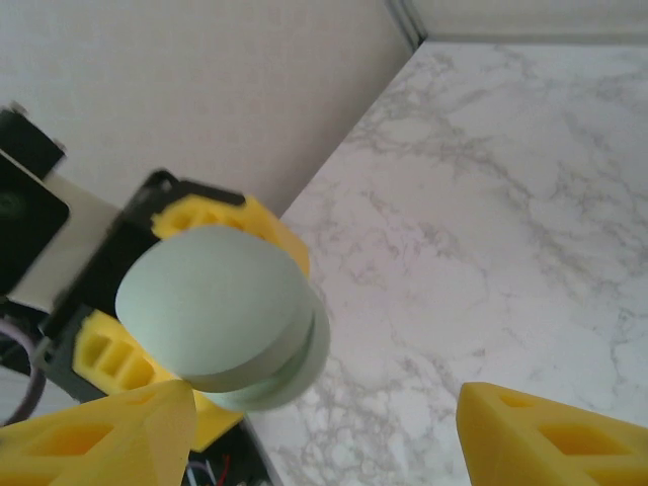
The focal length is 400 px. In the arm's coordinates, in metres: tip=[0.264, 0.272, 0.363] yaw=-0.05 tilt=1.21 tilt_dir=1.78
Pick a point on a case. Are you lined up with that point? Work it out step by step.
Case: at (217, 314)
Spot straight below the gripper: (325, 397)
Error right in the picture ≈ -0.009 m
Error up in the picture ≈ 0.011 m
Picture right, in the arm's axes = (cos(yaw), sin(yaw)) = (cos(-0.05), sin(-0.05)) = (0.999, -0.050)
Picture up, in the arm's axes = (-sin(yaw), cos(yaw)) = (0.050, 0.999)
Move = error right * picture right + error up * picture up = -0.009 * (0.999, -0.050) + 0.011 * (0.050, 0.999) = (-0.008, 0.011) m
New position = tip + move = (0.264, 0.272) + (-0.008, 0.011) = (0.256, 0.283) m
Length of the move = sqrt((-0.008)^2 + 0.011^2) = 0.014 m
Lined up (within 0.02 m)? 0.014 < 0.02, so yes
